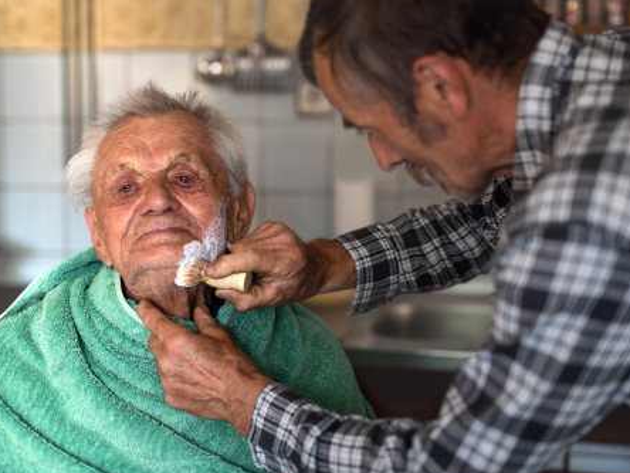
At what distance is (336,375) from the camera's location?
1410mm

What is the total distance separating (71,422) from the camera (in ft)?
3.88

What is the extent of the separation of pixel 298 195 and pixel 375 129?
1.73 metres

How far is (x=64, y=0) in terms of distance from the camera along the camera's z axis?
2596 mm

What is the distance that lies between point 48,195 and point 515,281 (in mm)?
2333

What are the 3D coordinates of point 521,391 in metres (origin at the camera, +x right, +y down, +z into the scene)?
(0.22, 0.17, 0.79)

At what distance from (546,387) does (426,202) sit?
6.20 ft

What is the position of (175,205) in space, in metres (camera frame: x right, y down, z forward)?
(-0.24, -0.05, 1.23)

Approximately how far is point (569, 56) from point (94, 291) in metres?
0.90

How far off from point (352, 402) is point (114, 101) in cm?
75

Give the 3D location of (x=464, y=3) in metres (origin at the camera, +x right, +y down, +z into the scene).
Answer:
(0.17, -0.27, 0.84)

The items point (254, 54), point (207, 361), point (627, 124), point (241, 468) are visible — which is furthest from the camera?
point (254, 54)

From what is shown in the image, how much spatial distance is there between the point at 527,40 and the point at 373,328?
5.15 feet

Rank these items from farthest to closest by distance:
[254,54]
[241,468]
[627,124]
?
[254,54] > [241,468] > [627,124]

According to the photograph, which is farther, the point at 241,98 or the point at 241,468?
the point at 241,98

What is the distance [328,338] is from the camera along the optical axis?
148 centimetres

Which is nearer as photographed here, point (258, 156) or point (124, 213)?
point (124, 213)

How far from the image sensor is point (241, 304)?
1.20 m

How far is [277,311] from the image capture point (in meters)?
1.41

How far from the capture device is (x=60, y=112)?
2.68 meters

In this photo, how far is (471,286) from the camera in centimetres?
263

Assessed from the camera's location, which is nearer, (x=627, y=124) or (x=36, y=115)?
(x=627, y=124)

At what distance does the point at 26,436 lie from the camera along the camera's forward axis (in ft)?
3.82
